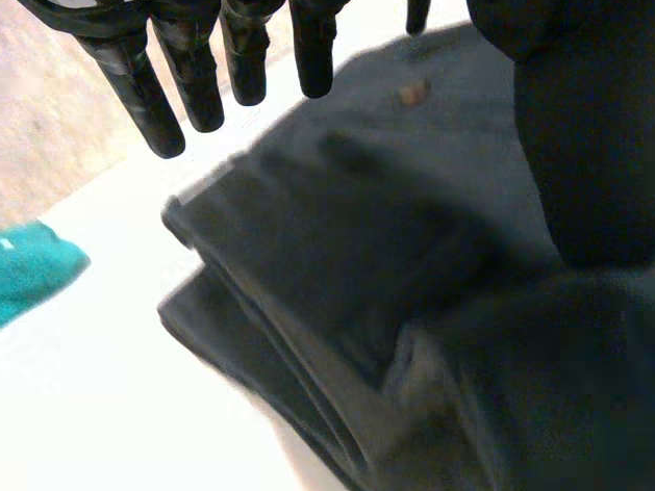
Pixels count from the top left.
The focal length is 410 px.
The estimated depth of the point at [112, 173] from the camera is 577 millimetres.
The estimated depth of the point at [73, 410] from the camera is 217 millimetres.
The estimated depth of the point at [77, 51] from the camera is 539 millimetres.
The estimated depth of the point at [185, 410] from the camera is 191 millimetres.
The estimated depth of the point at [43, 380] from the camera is 249 millimetres.
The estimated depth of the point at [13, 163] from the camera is 547 millimetres.
